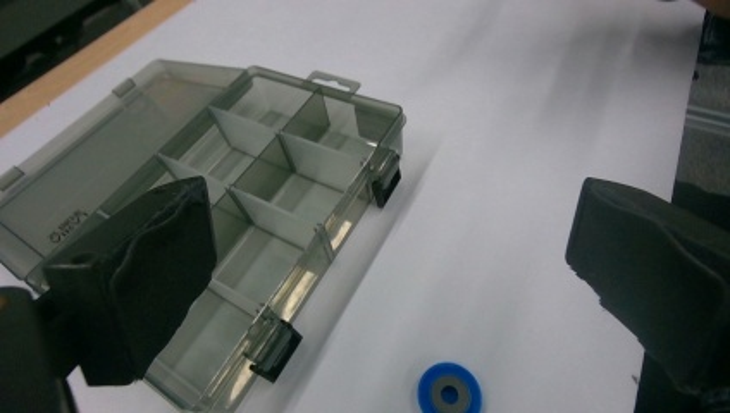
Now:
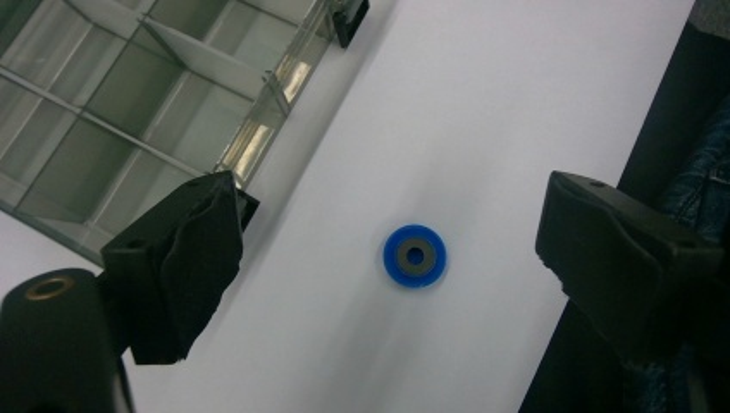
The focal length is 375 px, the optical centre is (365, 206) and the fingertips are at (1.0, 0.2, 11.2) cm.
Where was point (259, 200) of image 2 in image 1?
[302, 335]
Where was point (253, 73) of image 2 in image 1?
[307, 225]
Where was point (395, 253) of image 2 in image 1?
[429, 392]
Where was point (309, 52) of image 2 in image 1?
[351, 211]
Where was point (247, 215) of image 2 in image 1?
[289, 350]
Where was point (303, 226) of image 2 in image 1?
[341, 362]
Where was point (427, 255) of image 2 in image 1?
[462, 394]
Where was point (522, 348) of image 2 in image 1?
out of view
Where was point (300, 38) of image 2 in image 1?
[345, 200]
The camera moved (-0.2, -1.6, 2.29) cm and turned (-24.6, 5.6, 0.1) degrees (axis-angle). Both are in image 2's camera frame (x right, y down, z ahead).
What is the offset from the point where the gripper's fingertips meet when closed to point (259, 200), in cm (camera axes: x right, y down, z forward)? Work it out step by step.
Same point in image 1: (302, 335)
Lens distortion: small
With the camera's turn undone = (302, 335) rotated by (24.6, -5.6, -0.1) degrees = (267, 170)
Parallax in y = 170 − 200 = -30 px
Pixels from centre = 170 − 206 = -36 px
Depth = (focal length × move down − pixels from centre × move ahead) / parallax = (375 × (-1.6) − (-36) × 2.29) / (-30) = (-600 − (-82.44)) / (-30) = -517.56 / (-30) = 17.3 cm
Right of the camera = (x − centre x) × depth / focal length = (259 − 365) × 17.3 / 375 = -4.9 cm
Down from the camera = (y − centre y) × depth / focal length = (200 − 206) × 17.3 / 375 = -0.3 cm
Offset = (right, down, depth) − fingertips = (-4.9, -0.3, 17.3) − (1.0, 0.2, 11.2) = (-5.9, -0.5, 6.1) cm
If I closed now, would that point be between the fingertips? no
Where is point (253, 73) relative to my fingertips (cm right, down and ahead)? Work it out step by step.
Same point in image 1: (307, 225)
Lens distortion: small, but there's too little parallax to triangulate reliably
Estimated depth ≈ 15.8 cm
Right of the camera = (x − centre x) × depth / focal length = (253 − 365) × 15.8 / 375 = -4.7 cm
Down from the camera = (y − centre y) × depth / focal length = (73 − 206) × 15.8 / 375 = -5.6 cm
Offset = (right, down, depth) − fingertips = (-4.7, -5.6, 15.8) − (1.0, 0.2, 11.2) = (-5.7, -5.8, 4.6) cm
If I closed now, would that point be between the fingertips? no
